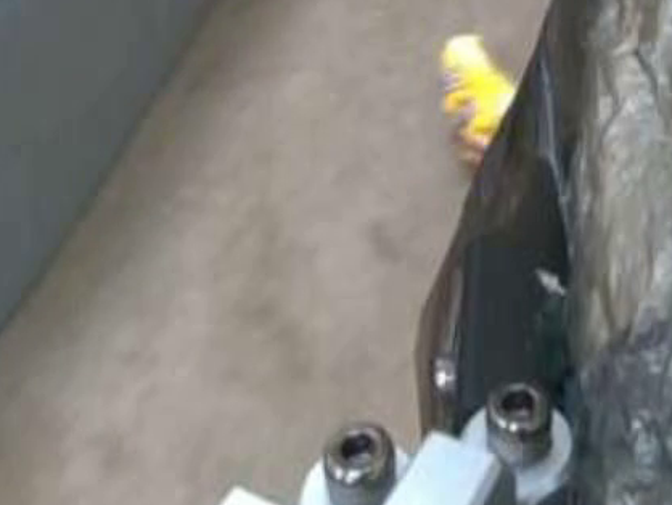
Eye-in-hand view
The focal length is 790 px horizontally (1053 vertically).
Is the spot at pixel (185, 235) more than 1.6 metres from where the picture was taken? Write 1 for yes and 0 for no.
0
